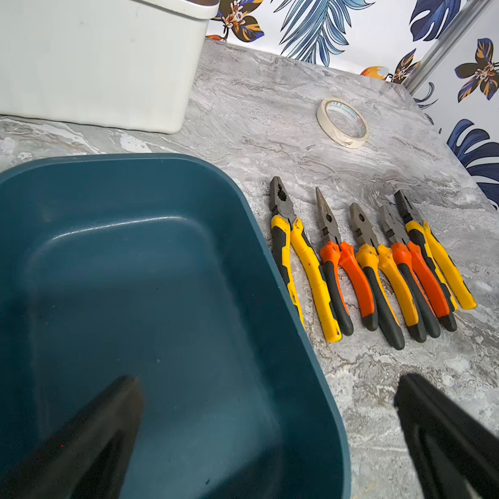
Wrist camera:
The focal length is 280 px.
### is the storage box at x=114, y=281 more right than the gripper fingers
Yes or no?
No.

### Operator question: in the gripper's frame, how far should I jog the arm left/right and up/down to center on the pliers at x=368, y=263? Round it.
Right by 11 centimetres, down by 8 centimetres.

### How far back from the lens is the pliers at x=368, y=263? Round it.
31 centimetres.

